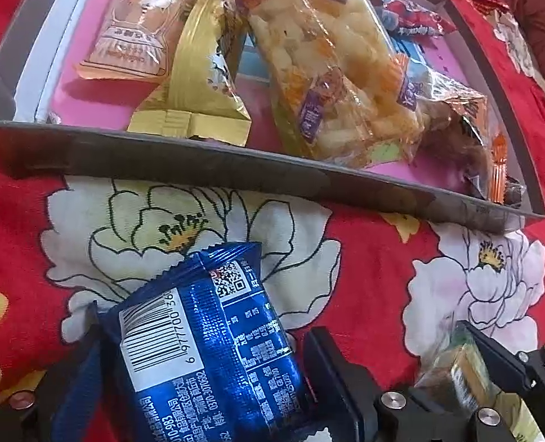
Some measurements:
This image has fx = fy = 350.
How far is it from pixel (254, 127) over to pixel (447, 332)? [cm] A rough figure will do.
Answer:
14 centimetres
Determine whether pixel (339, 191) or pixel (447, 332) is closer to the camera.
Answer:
pixel (339, 191)
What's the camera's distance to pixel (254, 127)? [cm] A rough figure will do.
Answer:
14 centimetres
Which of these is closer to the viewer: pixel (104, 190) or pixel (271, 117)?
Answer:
pixel (104, 190)
